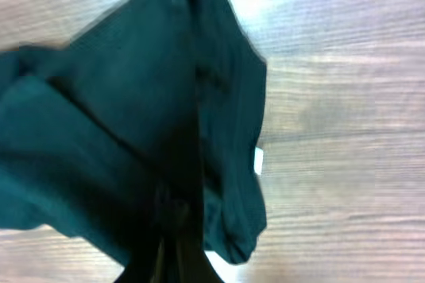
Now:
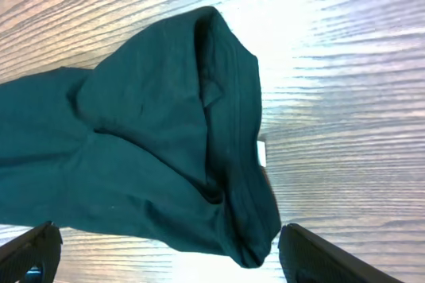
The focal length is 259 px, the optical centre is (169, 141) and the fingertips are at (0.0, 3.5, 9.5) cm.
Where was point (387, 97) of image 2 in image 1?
[369, 107]
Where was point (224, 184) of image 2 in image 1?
[218, 187]
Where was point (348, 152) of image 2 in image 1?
[327, 157]
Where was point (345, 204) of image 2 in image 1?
[317, 202]
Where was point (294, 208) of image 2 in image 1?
[273, 207]
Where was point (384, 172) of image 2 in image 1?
[356, 174]
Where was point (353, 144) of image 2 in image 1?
[332, 150]
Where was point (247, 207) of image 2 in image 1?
[236, 209]
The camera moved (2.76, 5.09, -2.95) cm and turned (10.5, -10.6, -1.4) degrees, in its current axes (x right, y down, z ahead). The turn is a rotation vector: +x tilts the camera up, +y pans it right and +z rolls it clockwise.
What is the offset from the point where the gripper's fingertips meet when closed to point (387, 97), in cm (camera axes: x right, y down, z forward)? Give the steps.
Match in image 1: (369, 107)
Lens distortion: small
Corrected for the turn = (369, 107) rotated by (-10.5, 10.6, 1.4) degrees = (458, 159)
Parallax in x = 458 - 387 = 71 px
Pixels from centre = 458 - 169 = 289 px
Depth = (focal length * move right - pixels from centre * move ahead) / parallax = (259 * 2.76 - 289 * (-2.95)) / 71 = (714.84 - (-852.55)) / 71 = 1567.39 / 71 = 22.1 cm
Right of the camera ≈ 18.9 cm
Down from the camera ≈ -3.9 cm
From the fingertips = (right, down, depth) - fingertips = (18.9, -3.9, 22.1) - (0.0, 3.5, 9.5) = (18.9, -7.4, 12.6) cm
Between the fingers? no
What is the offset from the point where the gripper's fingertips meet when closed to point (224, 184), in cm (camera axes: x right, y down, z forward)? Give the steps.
Match in image 1: (218, 187)
Lens distortion: small
Corrected for the turn = (218, 187) rotated by (-10.5, 10.6, 1.4) degrees = (272, 244)
Parallax in y = 244 - 184 = 60 px
Pixels from centre = 244 - 141 = 103 px
Depth = (focal length * move down - pixels from centre * move ahead) / parallax = (259 * 5.09 - 103 * (-2.95)) / 60 = (1318.31 - (-303.85)) / 60 = 1622.16 / 60 = 27.0 cm
Right of the camera = (x - centre x) * depth / focal length = (224 - 169) * 27.0 / 259 = 5.7 cm
Down from the camera = (y - centre y) * depth / focal length = (184 - 141) * 27.0 / 259 = 4.5 cm
From the fingertips = (right, down, depth) - fingertips = (5.7, 4.5, 27.0) - (0.0, 3.5, 9.5) = (5.7, 1.0, 17.5) cm
Between the fingers? no
